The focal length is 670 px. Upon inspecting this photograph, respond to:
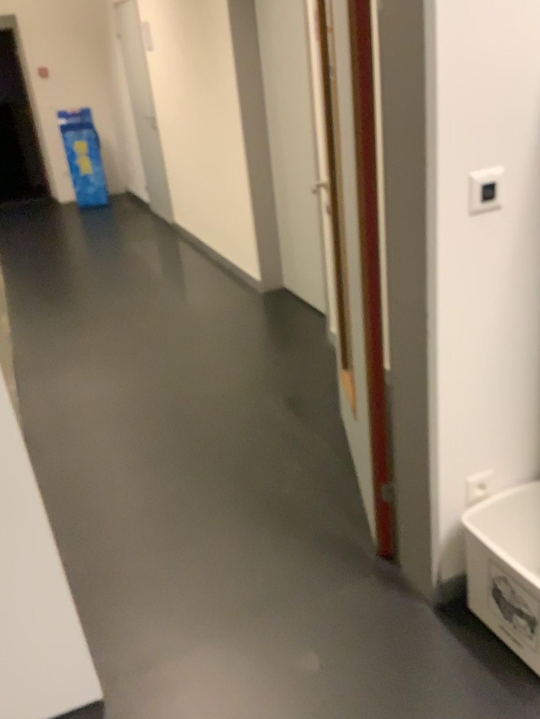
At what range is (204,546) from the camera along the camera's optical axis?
222 cm

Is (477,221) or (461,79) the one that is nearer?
(461,79)

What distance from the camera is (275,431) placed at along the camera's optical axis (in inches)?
111

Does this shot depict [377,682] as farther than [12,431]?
Yes

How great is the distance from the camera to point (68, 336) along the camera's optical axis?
406cm

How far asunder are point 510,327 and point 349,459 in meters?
1.02

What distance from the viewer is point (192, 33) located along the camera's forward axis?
14.9ft

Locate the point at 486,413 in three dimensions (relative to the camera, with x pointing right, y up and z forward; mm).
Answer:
(574, -143, 1771)

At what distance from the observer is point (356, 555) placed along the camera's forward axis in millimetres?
2106

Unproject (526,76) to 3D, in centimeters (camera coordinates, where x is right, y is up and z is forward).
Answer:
(56, 61, 144)

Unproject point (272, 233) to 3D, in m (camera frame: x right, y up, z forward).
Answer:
(0.02, 0.82, 4.34)

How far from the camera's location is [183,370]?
3473 millimetres

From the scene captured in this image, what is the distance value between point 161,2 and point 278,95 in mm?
1839

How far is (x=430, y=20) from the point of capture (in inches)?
51.2

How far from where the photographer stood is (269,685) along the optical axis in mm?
1713

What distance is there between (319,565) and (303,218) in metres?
2.40

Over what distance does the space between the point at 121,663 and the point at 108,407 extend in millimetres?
1525

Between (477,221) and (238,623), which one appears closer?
(477,221)

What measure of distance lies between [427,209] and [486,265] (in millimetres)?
253

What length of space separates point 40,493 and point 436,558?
4.98ft

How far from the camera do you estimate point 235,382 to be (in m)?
3.28

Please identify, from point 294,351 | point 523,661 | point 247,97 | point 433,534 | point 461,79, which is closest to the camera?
point 461,79

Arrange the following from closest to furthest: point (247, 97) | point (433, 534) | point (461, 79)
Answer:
1. point (461, 79)
2. point (433, 534)
3. point (247, 97)
